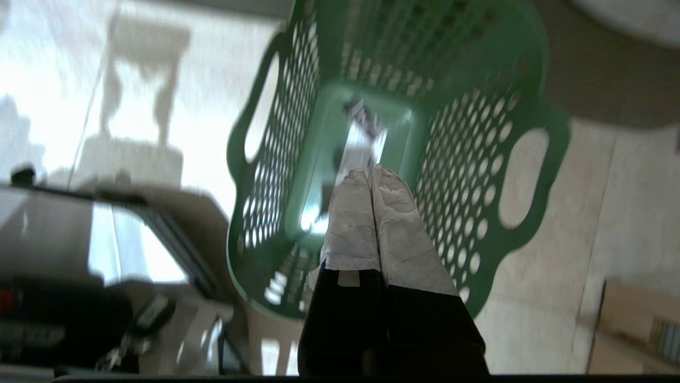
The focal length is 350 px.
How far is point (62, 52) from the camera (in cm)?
61.7
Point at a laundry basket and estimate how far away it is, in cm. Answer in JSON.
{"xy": [440, 60], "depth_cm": 49.6}
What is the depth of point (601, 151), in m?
0.703
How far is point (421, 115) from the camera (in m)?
0.644
